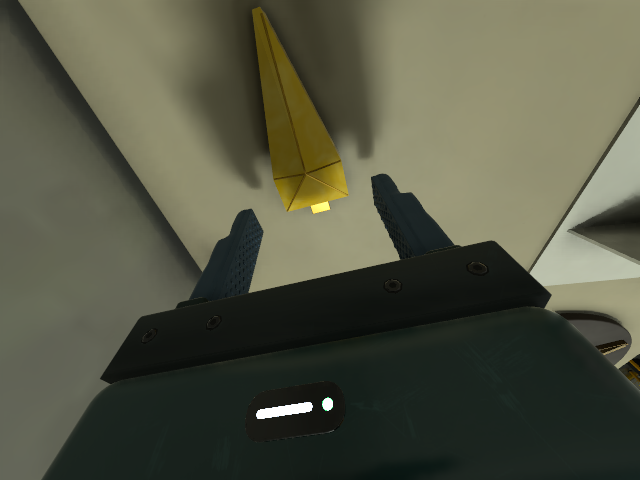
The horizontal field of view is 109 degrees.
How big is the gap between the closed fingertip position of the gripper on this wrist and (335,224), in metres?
0.07

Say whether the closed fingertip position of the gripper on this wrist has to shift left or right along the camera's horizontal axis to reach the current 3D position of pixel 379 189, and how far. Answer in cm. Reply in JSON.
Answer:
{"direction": "right", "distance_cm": 3.6}

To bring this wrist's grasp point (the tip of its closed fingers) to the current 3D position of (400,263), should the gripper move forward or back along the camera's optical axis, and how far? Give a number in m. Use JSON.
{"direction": "back", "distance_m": 0.087}

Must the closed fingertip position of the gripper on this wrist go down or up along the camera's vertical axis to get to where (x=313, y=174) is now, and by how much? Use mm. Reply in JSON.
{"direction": "up", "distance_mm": 22}

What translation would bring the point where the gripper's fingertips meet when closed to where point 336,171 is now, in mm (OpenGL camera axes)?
(16, 26, -11)

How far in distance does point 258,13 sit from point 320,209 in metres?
0.12

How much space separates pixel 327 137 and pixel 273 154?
3.7 centimetres

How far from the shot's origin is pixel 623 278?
27.3 cm

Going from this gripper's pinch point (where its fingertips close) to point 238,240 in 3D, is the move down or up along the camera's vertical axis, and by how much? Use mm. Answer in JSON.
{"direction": "down", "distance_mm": 23}

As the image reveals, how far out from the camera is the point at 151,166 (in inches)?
6.86

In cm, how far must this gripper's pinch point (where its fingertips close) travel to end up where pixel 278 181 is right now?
3.5

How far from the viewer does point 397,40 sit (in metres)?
0.14

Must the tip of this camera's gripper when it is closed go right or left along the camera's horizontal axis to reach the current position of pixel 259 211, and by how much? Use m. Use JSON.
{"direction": "left", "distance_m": 0.049}

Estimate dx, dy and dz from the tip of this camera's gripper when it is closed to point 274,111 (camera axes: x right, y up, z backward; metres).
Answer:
(-0.023, 0.054, 0.014)

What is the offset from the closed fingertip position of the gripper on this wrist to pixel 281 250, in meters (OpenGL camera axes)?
(-0.034, -0.033, -0.078)

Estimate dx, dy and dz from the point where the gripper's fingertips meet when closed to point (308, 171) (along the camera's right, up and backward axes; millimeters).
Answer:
(-3, 23, -1)

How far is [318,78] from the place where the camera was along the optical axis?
145mm

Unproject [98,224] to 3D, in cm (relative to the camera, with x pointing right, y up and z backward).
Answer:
(-15.0, 1.0, -15.6)

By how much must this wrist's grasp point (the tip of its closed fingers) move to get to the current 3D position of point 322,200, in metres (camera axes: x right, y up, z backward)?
(0.006, 0.008, -0.025)

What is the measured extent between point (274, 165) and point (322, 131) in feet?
0.13
